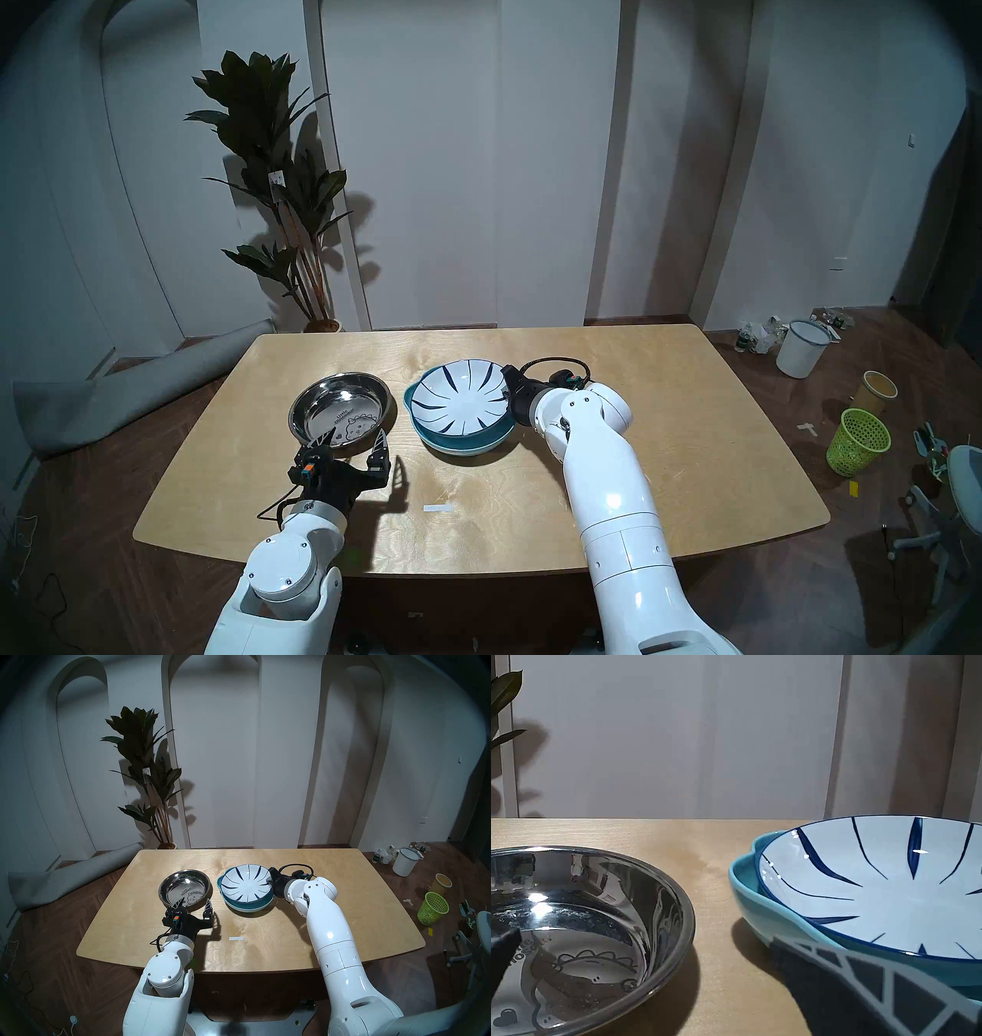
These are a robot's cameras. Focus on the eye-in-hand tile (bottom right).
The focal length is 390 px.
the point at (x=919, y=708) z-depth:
1.90 m
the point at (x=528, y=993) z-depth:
0.18 m
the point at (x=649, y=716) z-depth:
1.55 m
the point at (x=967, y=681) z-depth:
1.88 m
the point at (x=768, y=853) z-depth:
0.29 m
